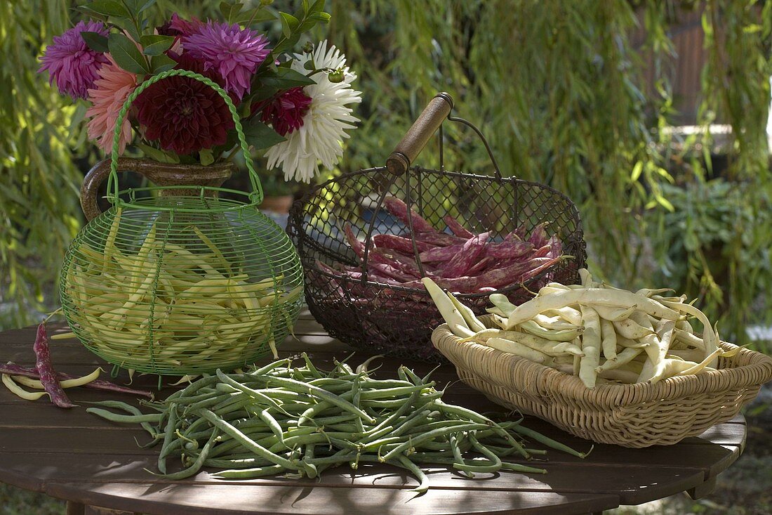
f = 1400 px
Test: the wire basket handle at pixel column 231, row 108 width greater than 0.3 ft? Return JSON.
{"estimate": true}
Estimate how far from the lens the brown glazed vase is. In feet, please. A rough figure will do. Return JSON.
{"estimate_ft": 5}
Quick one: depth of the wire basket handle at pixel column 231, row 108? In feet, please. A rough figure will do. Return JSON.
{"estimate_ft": 5}
